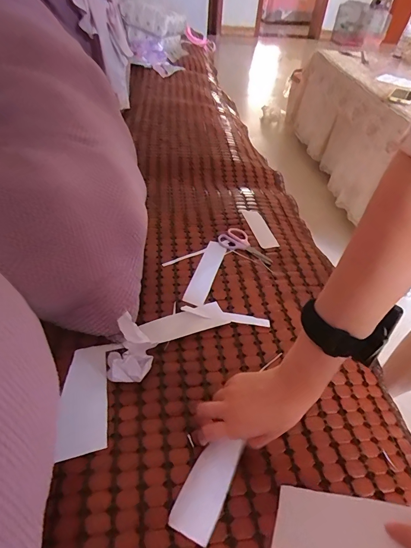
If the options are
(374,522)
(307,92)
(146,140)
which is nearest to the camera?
(374,522)

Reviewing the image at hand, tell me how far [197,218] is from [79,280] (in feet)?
1.13

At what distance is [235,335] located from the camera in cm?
50.0

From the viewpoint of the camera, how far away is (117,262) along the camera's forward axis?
1.529 feet

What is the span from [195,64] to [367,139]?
85.2 cm

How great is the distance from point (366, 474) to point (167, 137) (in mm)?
904

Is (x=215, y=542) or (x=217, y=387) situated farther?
(x=217, y=387)

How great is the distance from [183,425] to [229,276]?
0.26 m

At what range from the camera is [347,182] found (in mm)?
1356

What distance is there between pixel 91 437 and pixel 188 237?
39.4 centimetres

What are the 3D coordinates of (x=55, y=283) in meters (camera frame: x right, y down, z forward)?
(-0.186, 0.012, 0.408)

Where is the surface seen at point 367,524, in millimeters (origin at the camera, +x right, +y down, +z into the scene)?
(152, 236, 311)

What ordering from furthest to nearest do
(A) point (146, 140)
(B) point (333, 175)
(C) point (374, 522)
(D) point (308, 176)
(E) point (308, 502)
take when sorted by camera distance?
(D) point (308, 176)
(B) point (333, 175)
(A) point (146, 140)
(E) point (308, 502)
(C) point (374, 522)

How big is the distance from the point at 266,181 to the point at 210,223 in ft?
0.89

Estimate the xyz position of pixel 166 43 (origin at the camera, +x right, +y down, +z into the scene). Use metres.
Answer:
(-0.167, -0.985, 1.416)

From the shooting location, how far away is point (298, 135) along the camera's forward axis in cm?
184.2

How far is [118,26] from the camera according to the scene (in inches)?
38.50

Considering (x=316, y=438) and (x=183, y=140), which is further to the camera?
(x=183, y=140)

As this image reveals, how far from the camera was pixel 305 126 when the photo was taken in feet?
5.74

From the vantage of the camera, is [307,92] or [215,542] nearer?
[215,542]

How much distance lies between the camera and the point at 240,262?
0.61 m

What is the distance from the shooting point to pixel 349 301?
11.17 inches

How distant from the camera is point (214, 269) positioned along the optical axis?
597 millimetres
